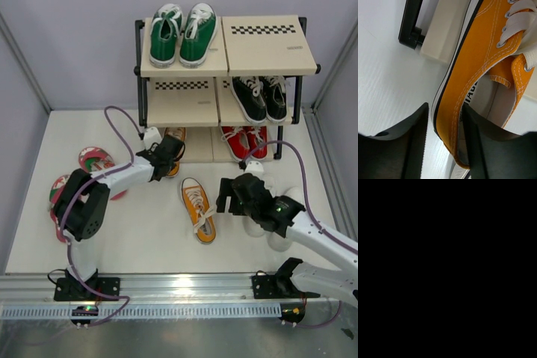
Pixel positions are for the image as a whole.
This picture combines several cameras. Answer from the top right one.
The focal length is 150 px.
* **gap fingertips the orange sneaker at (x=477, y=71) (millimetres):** 58
